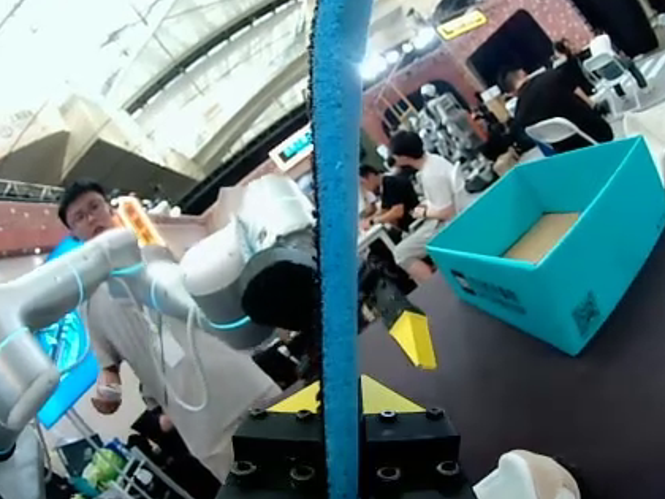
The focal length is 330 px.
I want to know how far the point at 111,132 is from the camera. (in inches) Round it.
173 in

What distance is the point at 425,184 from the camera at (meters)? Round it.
2.23 m

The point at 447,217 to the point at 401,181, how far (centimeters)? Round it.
51 cm

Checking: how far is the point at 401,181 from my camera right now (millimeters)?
2500 mm

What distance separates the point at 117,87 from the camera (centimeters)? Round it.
418 cm

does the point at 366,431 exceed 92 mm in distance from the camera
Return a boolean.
false

